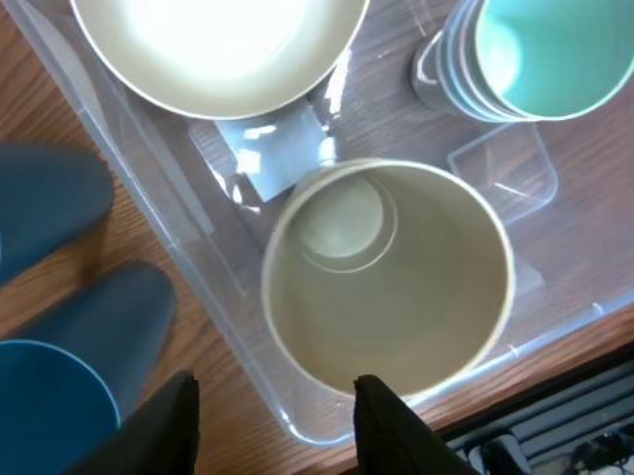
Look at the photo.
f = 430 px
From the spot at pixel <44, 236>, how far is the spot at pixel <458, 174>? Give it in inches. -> Approximately 11.9 inches
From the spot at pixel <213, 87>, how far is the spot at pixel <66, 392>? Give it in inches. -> Approximately 9.0 inches
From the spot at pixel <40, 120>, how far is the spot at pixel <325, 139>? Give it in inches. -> Approximately 9.0 inches
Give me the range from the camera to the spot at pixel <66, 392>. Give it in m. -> Approximately 0.279 metres
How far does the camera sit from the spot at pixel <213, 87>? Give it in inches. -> Approximately 10.8 inches
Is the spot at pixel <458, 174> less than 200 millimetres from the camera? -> Nope
